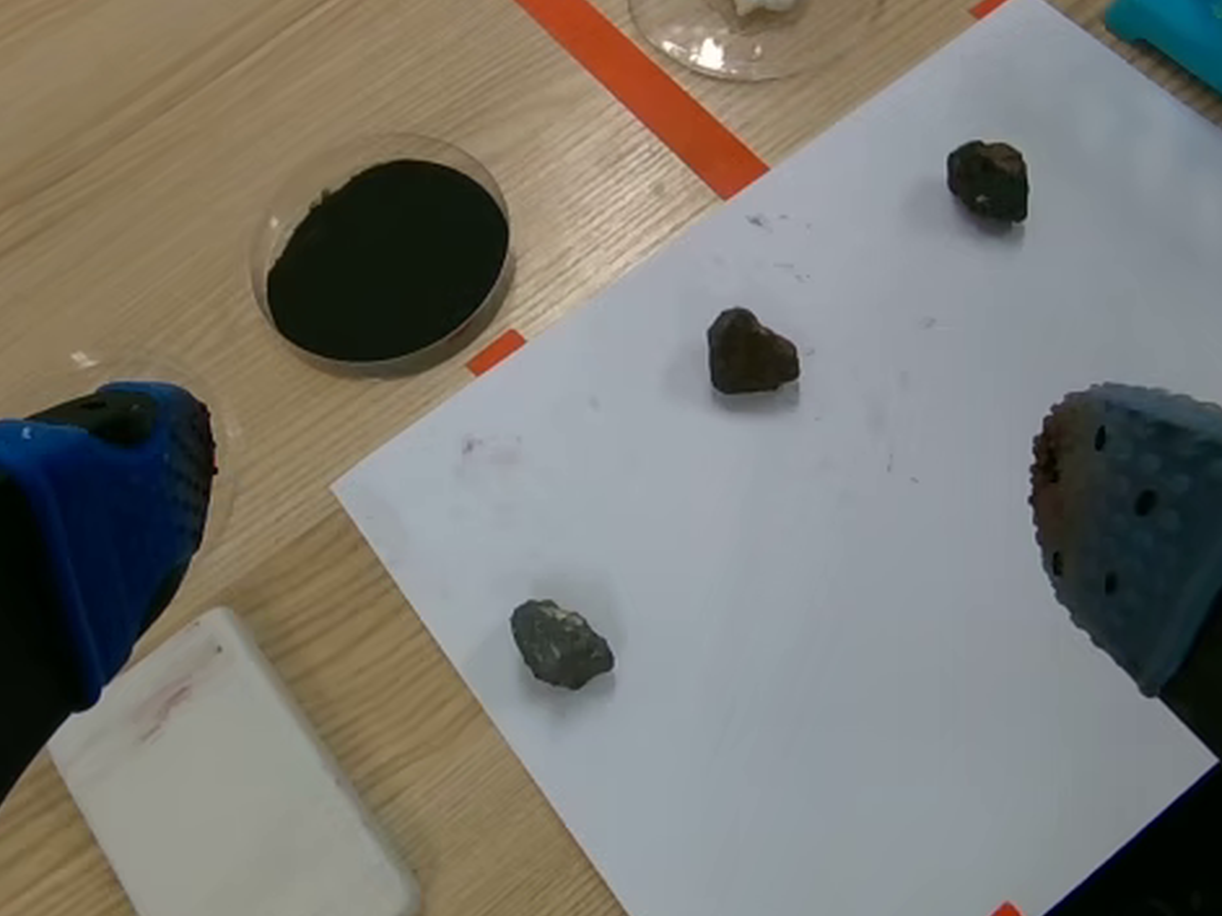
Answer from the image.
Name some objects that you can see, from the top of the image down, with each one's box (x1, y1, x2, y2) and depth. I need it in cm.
dark rock: [947, 140, 1030, 223], 31.3 cm
black powder: [267, 161, 509, 363], 34.3 cm
dark rock: [708, 306, 802, 394], 29.9 cm
dark rock: [511, 599, 615, 690], 27.0 cm

